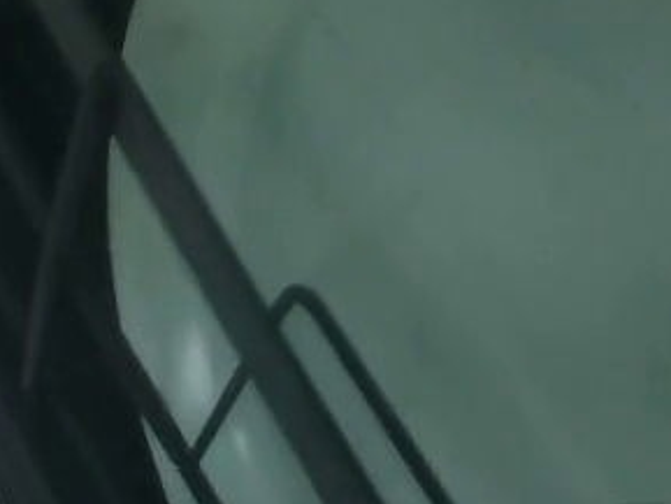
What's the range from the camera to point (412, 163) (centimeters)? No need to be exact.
Roughly 22 centimeters.
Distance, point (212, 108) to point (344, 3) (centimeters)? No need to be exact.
Roughly 4 centimeters.
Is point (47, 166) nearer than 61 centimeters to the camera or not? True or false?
True.
